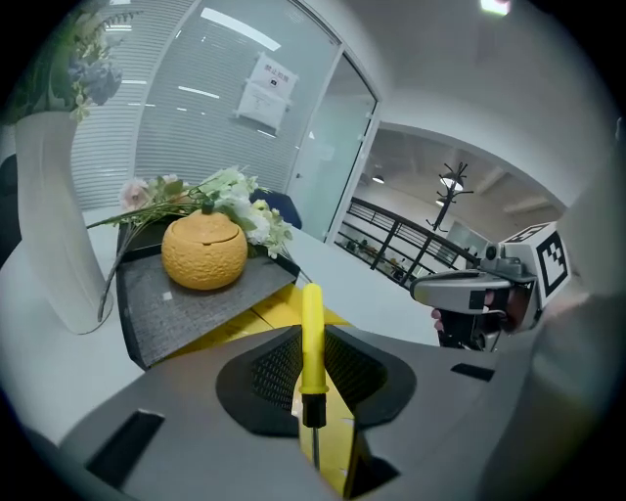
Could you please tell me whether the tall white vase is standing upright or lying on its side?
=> Standing upright
Depth reading at the tray @ column 197, row 303 (mm)?
=> 120 millimetres from the camera.
Estimate the camera's range to the screwdriver @ column 313, row 328. In mm, please.
=> Approximately 108 millimetres.
Find the distance between pixel column 421, row 333 and the camera. In mm, please.
=> It's about 267 millimetres away.
Find the distance between the container @ column 278, row 307 and the camera. In mm, please.
=> About 223 millimetres.
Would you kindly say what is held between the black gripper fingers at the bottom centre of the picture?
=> A yellow-handled screwdriver
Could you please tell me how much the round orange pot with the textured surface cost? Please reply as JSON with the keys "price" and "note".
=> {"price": null, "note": "Sorry, the price can't be told from the photo."}
